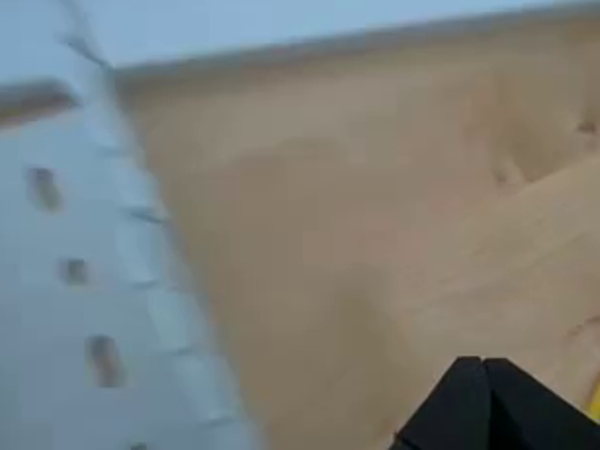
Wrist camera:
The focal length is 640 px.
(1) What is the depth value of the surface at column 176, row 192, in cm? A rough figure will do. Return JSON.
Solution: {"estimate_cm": 18}
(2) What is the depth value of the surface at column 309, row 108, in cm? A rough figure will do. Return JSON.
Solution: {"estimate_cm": 19}
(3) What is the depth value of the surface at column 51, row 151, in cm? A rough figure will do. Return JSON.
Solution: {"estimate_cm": 19}
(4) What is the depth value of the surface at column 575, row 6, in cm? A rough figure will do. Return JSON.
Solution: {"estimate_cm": 21}
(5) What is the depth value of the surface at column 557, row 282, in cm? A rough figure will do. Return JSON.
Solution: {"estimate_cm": 17}
